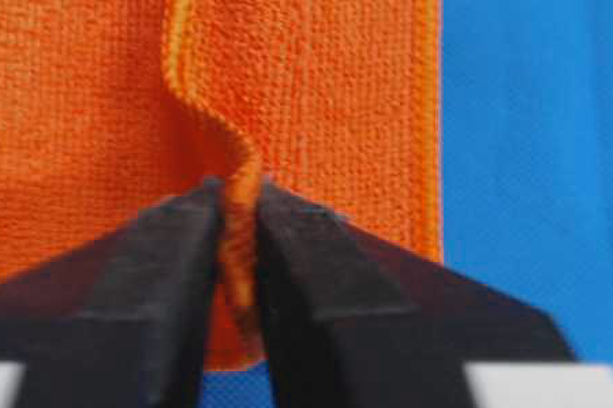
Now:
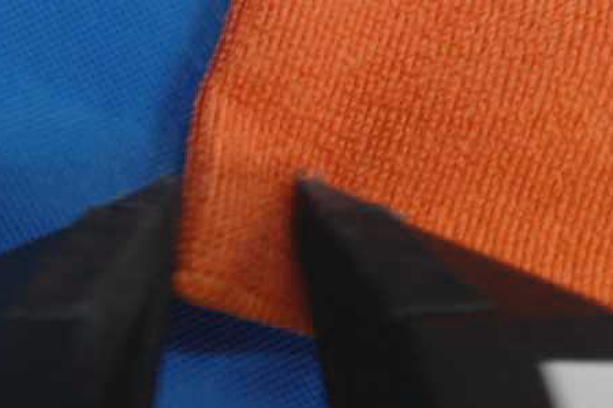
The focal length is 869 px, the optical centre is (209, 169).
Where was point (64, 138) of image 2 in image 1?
out of view
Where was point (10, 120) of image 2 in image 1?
out of view
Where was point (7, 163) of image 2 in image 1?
out of view
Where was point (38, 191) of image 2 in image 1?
out of view
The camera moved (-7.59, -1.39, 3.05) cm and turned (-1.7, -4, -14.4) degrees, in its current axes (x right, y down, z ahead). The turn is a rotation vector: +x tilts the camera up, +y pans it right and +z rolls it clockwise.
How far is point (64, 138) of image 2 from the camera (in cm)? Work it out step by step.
Same point in image 1: out of view, so can't triangulate
Estimated depth ≈ 16.7 cm
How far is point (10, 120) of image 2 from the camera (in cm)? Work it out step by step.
Same point in image 1: out of view, so can't triangulate
Estimated depth ≈ 16.7 cm
